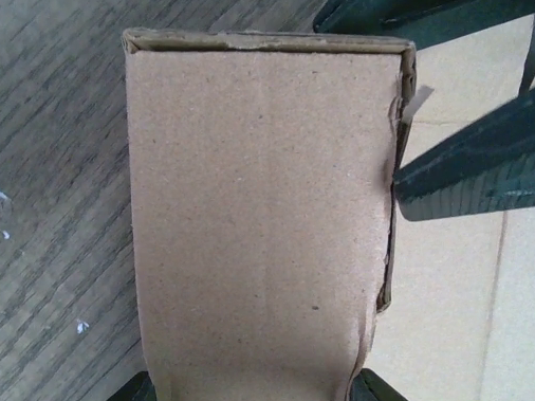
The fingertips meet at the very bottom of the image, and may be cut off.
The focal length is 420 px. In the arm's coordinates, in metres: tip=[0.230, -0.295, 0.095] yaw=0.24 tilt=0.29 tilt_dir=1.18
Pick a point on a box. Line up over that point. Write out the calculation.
Box: at (268, 138)
Spot straight below the gripper: (255, 393)
Gap right in the picture: about 0.001 m
Gap up in the picture: about 0.057 m
Picture right, in the arm's axes = (cos(yaw), sin(yaw)) = (cos(0.24), sin(0.24)) = (0.971, 0.238)
Picture up, in the arm's axes = (-sin(yaw), cos(yaw)) = (-0.238, 0.971)
Move = gap right * picture right + gap up * picture up = 0.001 * (0.971, 0.238) + 0.057 * (-0.238, 0.971) = (-0.013, 0.056) m
Goal = tip + move = (0.230, -0.295) + (-0.013, 0.056) = (0.217, -0.239) m
Length of the move = sqrt((-0.013)^2 + 0.056^2) = 0.057 m
Already lined up (within 0.02 m)? 0.057 >= 0.02, so no
